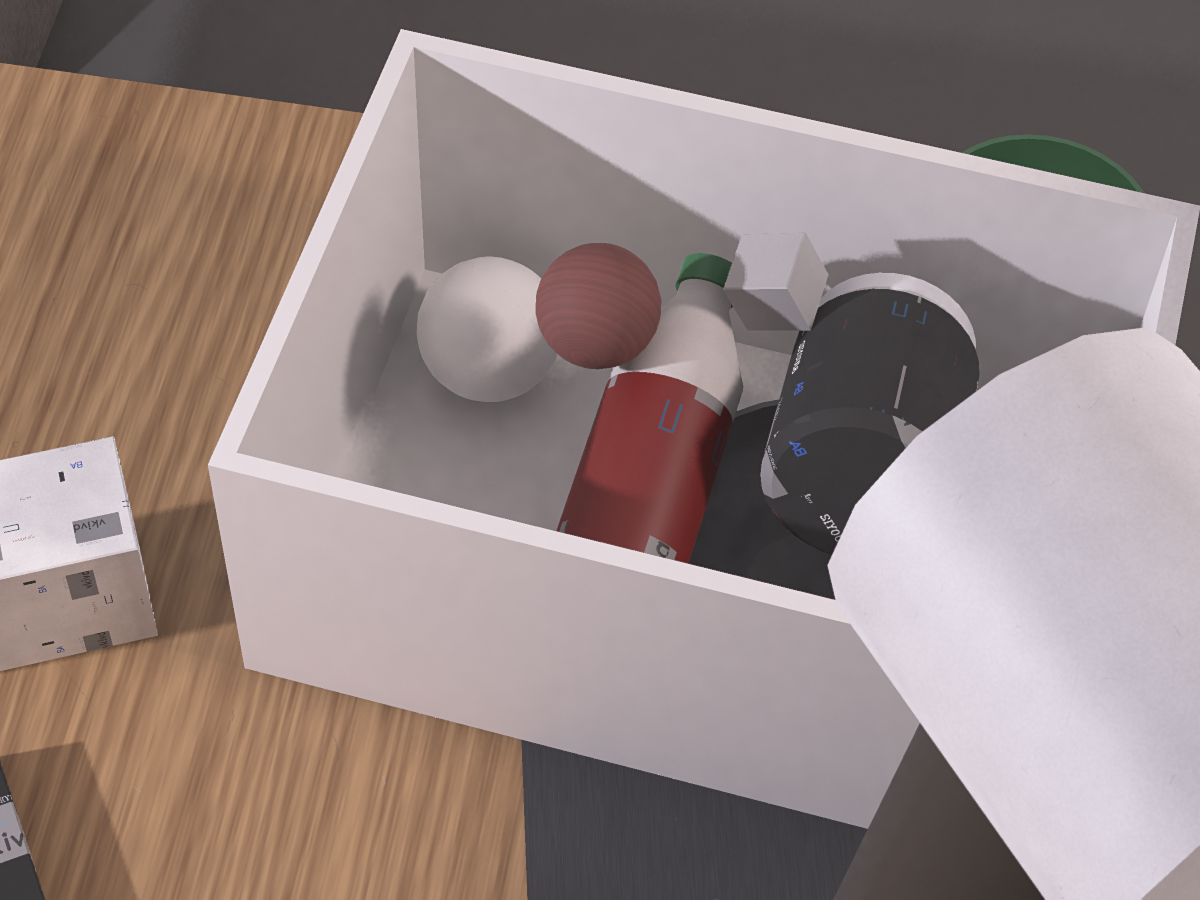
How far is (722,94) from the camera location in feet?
7.96

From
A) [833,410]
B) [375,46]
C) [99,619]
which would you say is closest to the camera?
[833,410]

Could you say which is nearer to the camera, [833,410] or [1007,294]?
[833,410]

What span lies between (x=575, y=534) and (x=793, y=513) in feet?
0.32

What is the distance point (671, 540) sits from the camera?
1112mm

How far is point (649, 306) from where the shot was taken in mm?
1117

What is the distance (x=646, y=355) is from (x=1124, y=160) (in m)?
1.36

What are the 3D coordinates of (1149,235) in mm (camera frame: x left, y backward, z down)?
(-251, -1150, -98)

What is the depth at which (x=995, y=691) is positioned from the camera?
0.50m

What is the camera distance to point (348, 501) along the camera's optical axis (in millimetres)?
1038

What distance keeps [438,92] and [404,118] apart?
0.02 m

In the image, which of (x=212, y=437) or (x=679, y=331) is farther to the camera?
(x=212, y=437)

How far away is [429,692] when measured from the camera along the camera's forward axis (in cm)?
115.4

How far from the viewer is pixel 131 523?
3.732 ft

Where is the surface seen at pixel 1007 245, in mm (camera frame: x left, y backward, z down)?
(-192, -1182, -96)

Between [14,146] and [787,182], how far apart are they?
0.45 metres

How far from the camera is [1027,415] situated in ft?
1.68
